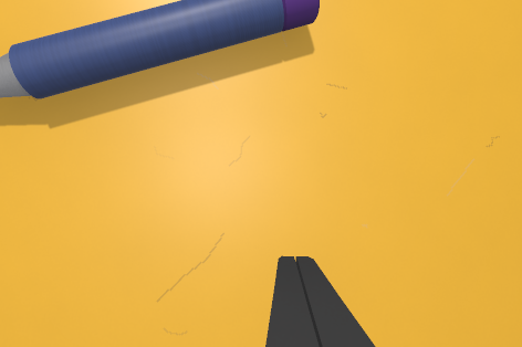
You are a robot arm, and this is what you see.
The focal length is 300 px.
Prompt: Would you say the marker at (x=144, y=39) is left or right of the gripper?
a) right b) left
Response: b

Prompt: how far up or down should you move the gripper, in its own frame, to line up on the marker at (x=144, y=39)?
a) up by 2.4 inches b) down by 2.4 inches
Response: a

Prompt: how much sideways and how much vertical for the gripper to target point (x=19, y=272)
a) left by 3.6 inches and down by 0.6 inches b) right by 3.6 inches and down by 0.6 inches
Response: a

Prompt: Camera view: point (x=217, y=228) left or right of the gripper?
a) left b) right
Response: a

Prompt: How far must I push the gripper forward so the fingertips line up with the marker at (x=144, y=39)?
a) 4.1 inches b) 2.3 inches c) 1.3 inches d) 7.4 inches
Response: c

